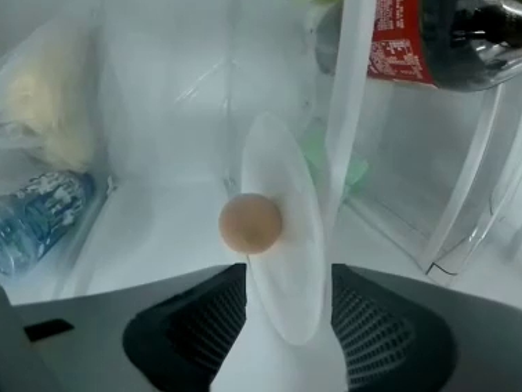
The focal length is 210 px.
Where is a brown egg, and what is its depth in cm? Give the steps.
Position in the image: (252, 224)
Opposite edges: (250, 193), (250, 254)
Size in pixels = 254 - 193 = 61 px
Physical size: about 3.9 cm
Depth = focal length * physical size / size in pixels = 210 * 3.9 / 61 = 13.4 cm
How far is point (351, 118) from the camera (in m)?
0.073
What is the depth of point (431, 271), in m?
0.194
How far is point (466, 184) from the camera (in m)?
0.164
